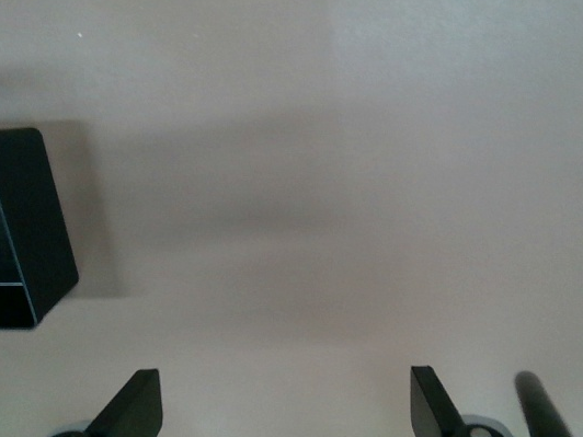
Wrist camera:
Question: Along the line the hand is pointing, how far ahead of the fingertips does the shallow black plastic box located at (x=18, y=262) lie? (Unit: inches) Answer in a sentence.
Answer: Depth-wise, along the approach, the shallow black plastic box lies in front of the fingers by 12.2 in.

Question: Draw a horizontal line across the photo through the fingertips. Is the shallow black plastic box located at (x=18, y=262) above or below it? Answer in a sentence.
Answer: The shallow black plastic box located at (x=18, y=262) appears above the fingertips in the photo.

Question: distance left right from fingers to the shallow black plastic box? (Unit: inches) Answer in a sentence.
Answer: Measured sideways from the fingers, the position of the shallow black plastic box is 12.5 in left.

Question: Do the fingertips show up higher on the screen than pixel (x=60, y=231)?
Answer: No.

